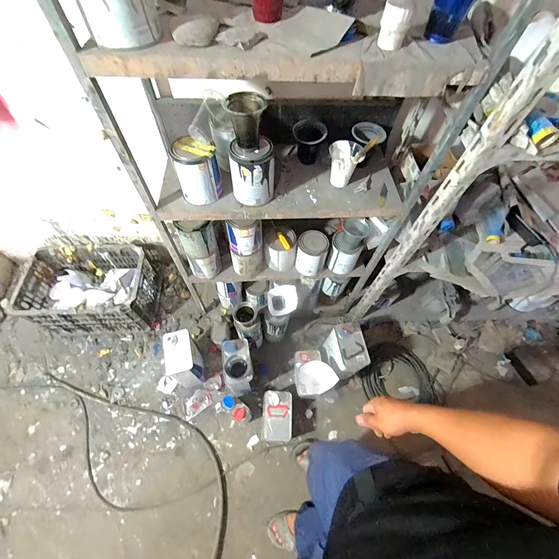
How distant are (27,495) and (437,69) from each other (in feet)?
5.787

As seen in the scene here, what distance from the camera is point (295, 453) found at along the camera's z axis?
1141 mm

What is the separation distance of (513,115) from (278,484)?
1.334 m

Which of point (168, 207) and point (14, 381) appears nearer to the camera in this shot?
point (168, 207)

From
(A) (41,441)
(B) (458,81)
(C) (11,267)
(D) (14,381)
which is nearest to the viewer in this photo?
(B) (458,81)

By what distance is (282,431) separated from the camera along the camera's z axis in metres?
1.078

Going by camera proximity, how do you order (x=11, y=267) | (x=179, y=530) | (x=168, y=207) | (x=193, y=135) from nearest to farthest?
(x=193, y=135) < (x=168, y=207) < (x=179, y=530) < (x=11, y=267)

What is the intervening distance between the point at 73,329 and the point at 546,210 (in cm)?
204.1

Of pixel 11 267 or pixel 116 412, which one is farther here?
pixel 11 267

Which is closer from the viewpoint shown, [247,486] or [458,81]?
[458,81]

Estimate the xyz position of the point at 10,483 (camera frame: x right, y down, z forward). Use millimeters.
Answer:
(-1031, 781, 1071)

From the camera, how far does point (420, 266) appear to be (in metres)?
0.946

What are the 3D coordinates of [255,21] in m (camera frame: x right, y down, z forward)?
(-0.043, -0.462, 0.501)

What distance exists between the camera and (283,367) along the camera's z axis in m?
1.355

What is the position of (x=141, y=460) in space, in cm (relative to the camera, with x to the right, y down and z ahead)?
(-56.0, 73.6, 113.4)

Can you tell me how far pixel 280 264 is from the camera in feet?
3.339

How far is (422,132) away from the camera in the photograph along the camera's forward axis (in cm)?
91.9

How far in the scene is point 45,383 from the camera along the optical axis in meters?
1.262

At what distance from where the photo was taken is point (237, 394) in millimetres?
1263

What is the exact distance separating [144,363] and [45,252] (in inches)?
27.20

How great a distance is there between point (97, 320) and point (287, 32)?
1274mm

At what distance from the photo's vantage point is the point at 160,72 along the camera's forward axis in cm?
45.1

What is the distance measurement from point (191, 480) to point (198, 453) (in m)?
0.089
